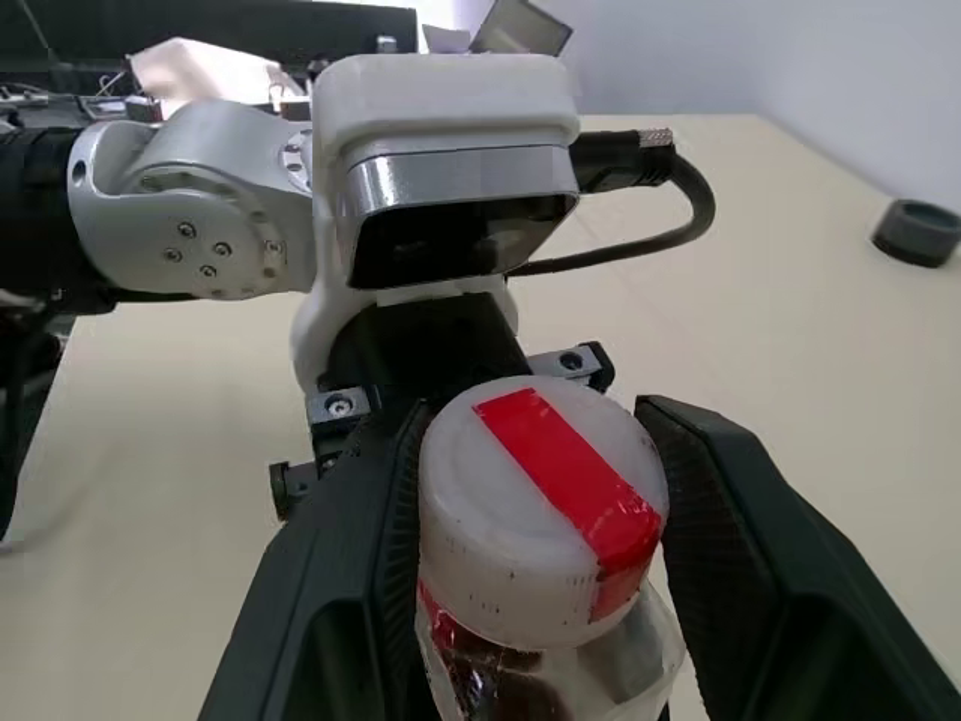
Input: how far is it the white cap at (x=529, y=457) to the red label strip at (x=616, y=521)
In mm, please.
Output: 16 millimetres
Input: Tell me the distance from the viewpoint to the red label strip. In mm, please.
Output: 78 millimetres
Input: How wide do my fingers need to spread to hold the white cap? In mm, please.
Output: 34 millimetres
